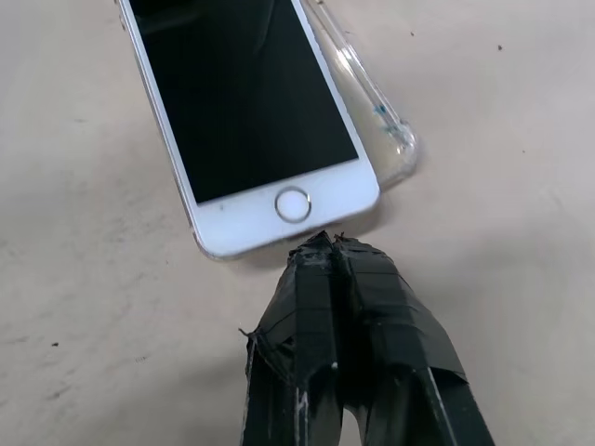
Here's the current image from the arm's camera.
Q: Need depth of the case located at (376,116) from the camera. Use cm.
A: 13.2 centimetres
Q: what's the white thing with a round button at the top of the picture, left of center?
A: it's a white smartphone with a round home button.
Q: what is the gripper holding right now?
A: nothing, it looks empty
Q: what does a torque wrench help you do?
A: it helps you tighten a bolt or nut to a specific tightness without overdoing it.
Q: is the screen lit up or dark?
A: the screen is dark, with nothing showing on it.
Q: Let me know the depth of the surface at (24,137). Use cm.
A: 11.8 centimetres
